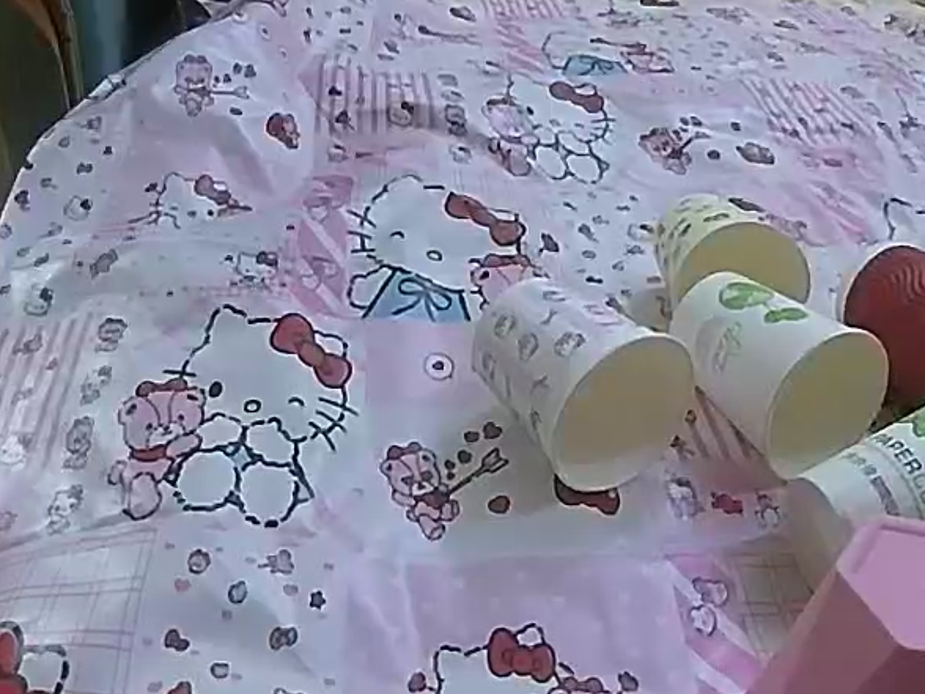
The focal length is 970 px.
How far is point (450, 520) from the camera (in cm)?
37.4
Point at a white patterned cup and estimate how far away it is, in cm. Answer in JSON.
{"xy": [601, 389], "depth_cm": 34.9}
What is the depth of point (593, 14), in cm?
86.2
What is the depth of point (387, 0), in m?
0.78
